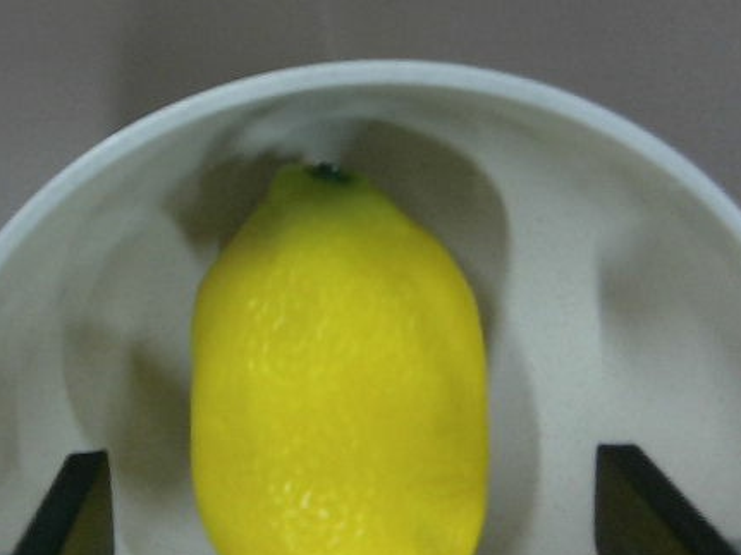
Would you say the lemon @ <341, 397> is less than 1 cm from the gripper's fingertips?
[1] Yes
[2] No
2
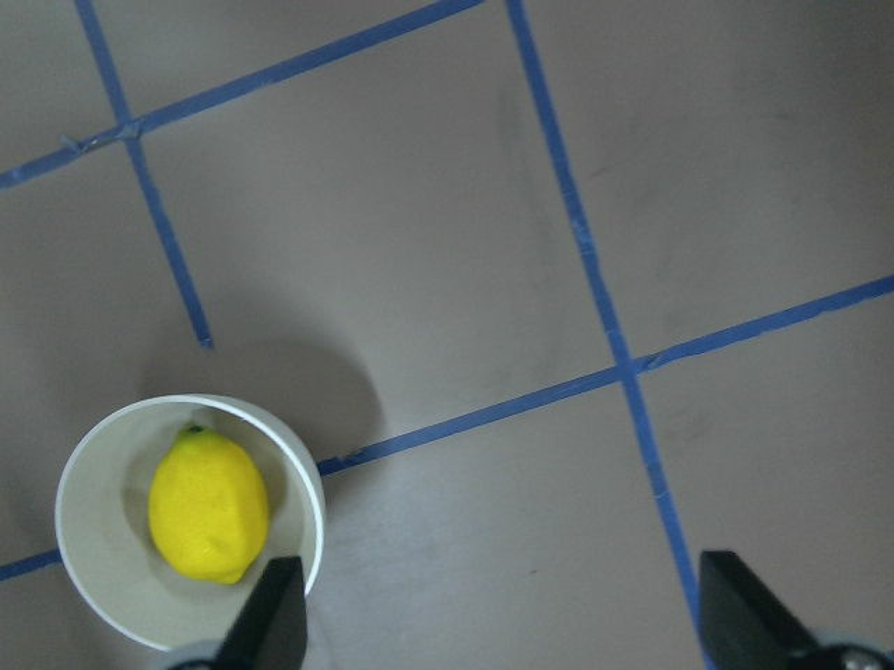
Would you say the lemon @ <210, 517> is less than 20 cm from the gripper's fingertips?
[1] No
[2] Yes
1
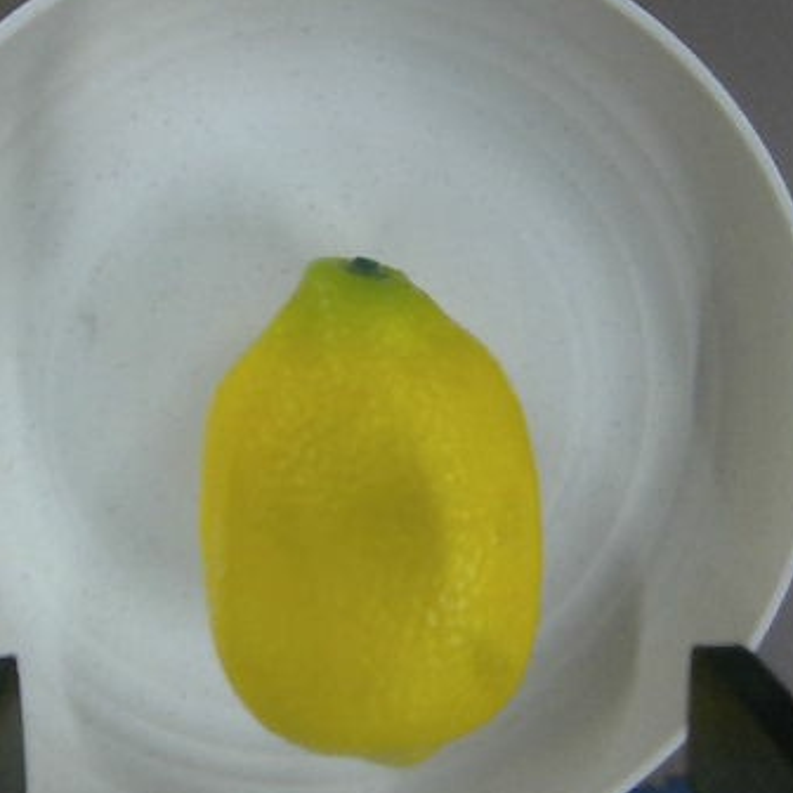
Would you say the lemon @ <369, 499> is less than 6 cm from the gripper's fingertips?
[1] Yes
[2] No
1
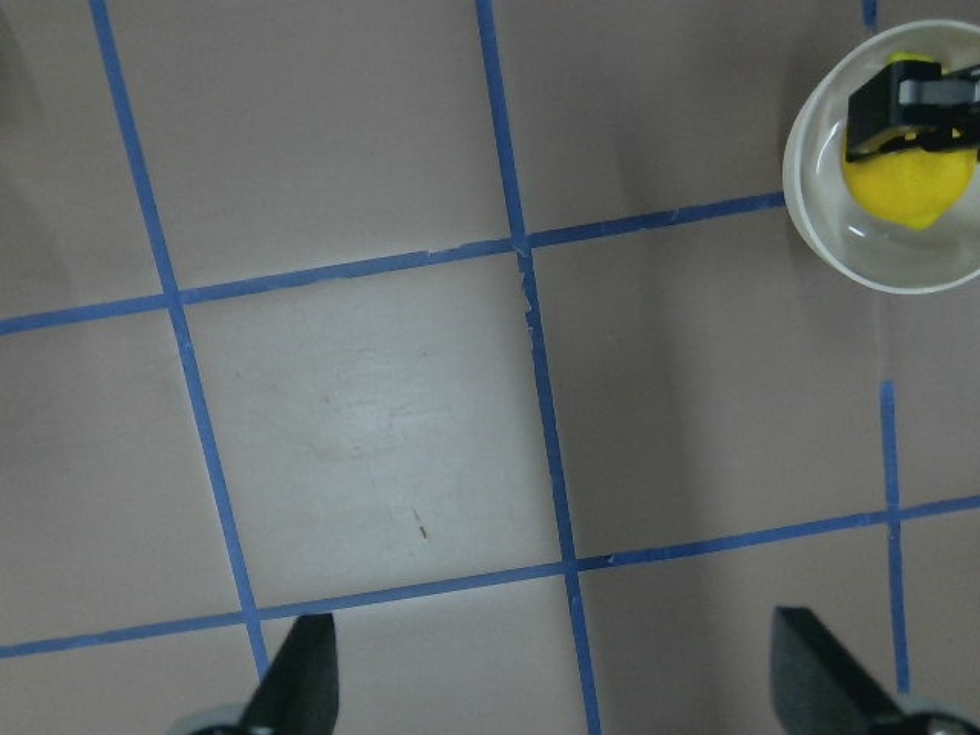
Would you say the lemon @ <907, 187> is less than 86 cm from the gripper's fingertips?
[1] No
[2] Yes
2
